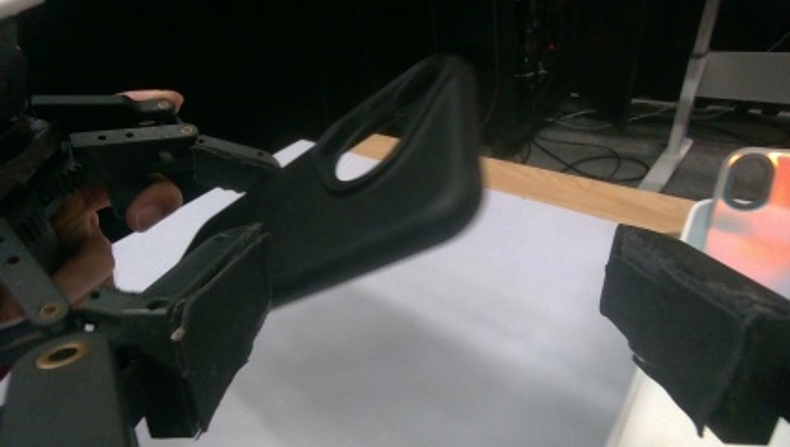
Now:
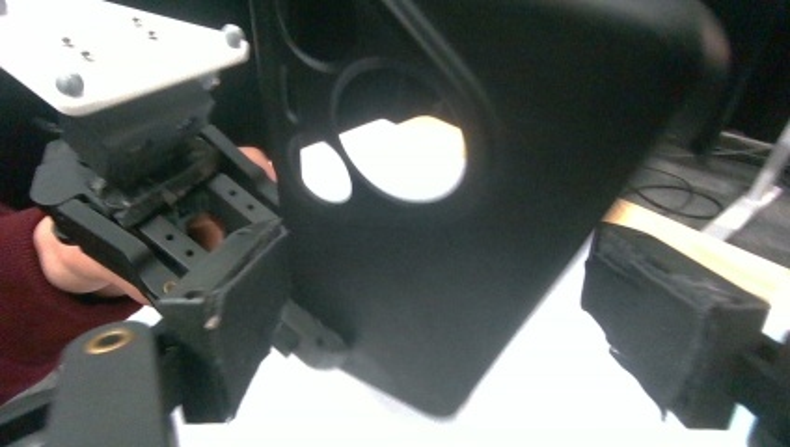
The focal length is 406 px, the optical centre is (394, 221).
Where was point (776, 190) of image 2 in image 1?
[688, 142]
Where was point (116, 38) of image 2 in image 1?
out of view
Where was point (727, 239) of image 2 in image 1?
[660, 192]
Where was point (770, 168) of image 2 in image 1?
[679, 123]
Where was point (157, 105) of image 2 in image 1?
out of view
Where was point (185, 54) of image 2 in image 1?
out of view
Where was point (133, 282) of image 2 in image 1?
moved
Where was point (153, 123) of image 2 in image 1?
out of view
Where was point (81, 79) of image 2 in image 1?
out of view
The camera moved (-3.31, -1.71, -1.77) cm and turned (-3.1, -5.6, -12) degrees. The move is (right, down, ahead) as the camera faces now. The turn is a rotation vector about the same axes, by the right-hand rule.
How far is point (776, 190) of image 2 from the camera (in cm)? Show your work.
Same point in image 1: (688, 142)
Lens distortion: small
Corrected for the turn = (688, 142) rotated by (3.1, 5.6, 12) degrees = (770, 185)
Disparity in x = 770 - 776 = -6 px, too small to triangulate
Estimated depth ~ 147.2 cm
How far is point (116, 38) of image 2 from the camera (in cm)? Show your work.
Same point in image 1: out of view, so can't triangulate
Estimated depth ~ 13.2 cm
